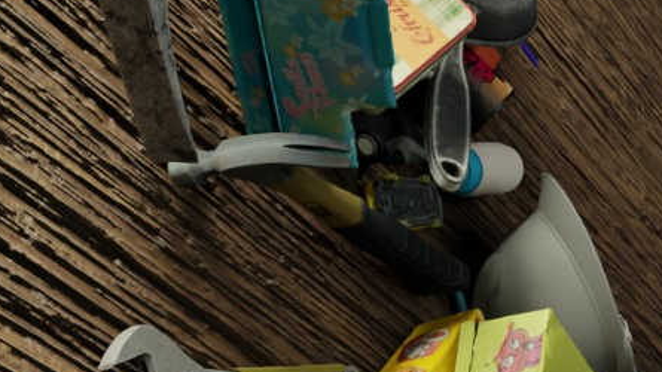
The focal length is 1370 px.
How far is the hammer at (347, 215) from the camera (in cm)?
102.8
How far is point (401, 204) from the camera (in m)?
1.151
